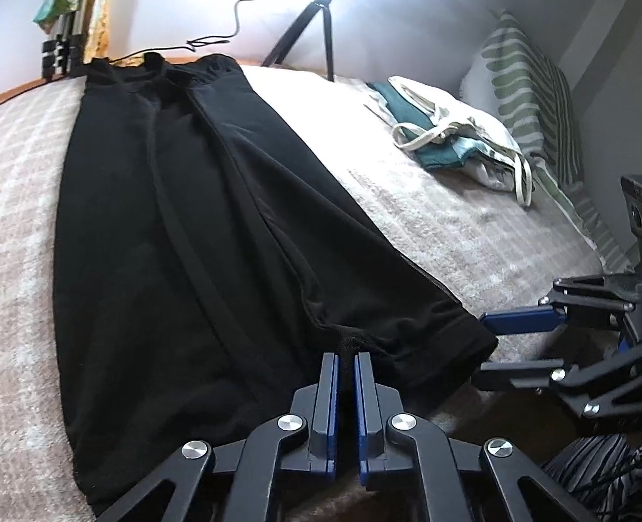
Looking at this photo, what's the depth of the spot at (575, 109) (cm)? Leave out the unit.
88.3

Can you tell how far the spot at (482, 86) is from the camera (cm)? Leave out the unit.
66.4

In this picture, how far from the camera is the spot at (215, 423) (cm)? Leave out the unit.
10.2

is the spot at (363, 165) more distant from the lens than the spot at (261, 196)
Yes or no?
Yes.

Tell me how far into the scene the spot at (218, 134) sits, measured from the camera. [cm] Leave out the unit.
23.6

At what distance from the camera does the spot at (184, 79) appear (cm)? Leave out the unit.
26.9

